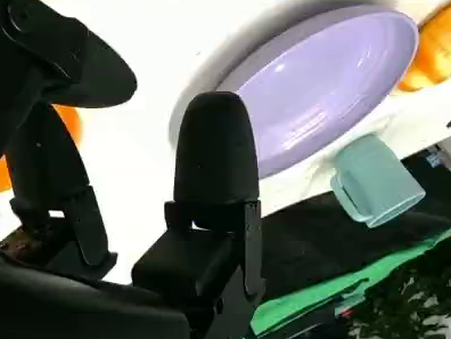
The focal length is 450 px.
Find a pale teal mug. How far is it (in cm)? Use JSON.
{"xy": [374, 186], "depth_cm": 53.1}
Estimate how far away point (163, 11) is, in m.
0.223
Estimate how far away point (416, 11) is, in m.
0.343
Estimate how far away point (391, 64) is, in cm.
35.8
